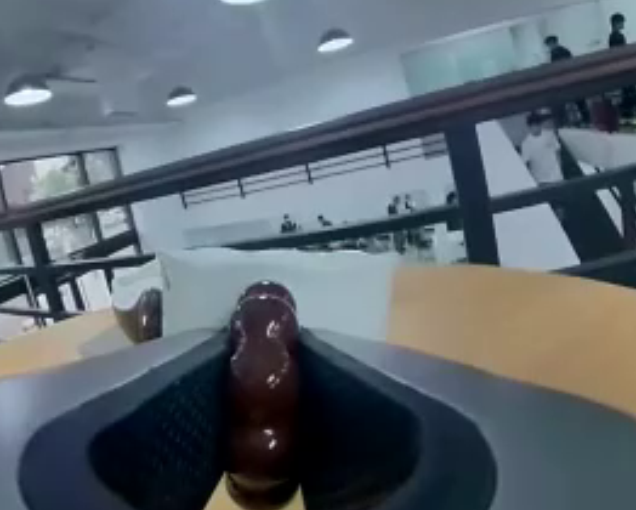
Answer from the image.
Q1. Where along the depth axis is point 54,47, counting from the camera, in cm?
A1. 357.1 cm.

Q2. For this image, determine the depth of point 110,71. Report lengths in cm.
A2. 374.8 cm.

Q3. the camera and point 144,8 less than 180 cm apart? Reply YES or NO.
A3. NO.

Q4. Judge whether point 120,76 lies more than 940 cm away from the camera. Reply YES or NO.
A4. NO.

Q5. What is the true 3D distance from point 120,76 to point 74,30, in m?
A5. 0.902 m.

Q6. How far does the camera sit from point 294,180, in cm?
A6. 642.1 cm.

